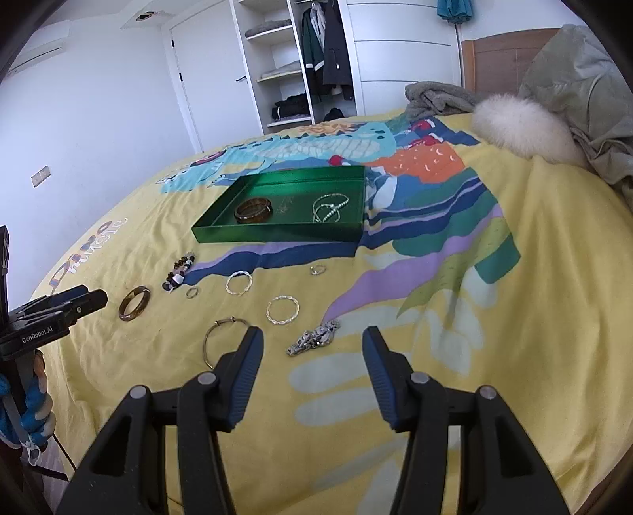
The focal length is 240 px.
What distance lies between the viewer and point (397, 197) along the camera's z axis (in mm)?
397

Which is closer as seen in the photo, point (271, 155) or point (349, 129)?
point (271, 155)

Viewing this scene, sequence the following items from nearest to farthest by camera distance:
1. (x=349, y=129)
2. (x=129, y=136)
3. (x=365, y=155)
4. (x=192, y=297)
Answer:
(x=192, y=297) → (x=365, y=155) → (x=349, y=129) → (x=129, y=136)

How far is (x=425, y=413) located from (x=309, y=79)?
1.83m

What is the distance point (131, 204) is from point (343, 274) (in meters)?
0.98

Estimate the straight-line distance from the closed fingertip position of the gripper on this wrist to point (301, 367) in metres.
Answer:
0.11

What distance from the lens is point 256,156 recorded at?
76.7cm

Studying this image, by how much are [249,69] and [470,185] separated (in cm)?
171.6

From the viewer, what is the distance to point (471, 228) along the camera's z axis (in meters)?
0.27

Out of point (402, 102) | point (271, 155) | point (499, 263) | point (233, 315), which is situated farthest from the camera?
point (402, 102)

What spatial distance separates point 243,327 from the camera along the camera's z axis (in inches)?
10.62

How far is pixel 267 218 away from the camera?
0.44 metres

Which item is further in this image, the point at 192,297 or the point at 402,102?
the point at 402,102

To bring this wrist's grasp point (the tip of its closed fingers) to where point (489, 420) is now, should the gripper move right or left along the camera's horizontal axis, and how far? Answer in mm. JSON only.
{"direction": "right", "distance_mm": 53}

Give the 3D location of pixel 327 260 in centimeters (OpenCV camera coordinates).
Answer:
(2.0, -0.9, 32.8)

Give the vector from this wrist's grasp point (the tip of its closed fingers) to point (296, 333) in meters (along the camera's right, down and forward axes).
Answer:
(-0.019, 0.035, 0.124)

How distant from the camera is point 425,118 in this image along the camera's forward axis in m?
0.66

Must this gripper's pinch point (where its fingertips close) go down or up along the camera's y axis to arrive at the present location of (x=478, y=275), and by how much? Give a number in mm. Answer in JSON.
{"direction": "up", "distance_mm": 27}

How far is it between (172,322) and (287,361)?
0.18 meters

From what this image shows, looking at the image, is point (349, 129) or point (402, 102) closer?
point (349, 129)

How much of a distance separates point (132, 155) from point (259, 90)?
1.27 metres

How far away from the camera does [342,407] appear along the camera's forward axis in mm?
181

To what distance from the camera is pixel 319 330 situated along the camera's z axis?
9.63 inches

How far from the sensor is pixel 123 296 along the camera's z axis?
35.4 cm

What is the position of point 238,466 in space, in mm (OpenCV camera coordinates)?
(-65, 173, 150)

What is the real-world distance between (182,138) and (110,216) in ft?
6.26

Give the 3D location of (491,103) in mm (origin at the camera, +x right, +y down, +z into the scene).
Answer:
(385, -353, 327)
